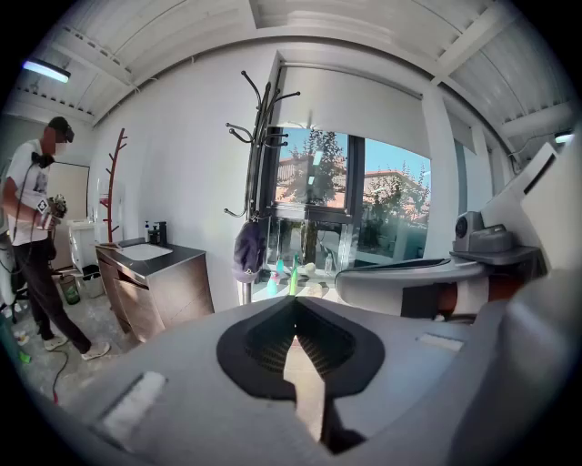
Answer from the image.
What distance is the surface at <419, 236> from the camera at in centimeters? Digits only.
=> 113.9
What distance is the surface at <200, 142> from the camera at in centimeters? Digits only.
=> 77.1
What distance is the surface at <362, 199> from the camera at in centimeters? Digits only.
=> 99.5
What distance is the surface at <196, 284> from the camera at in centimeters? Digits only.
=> 73.3
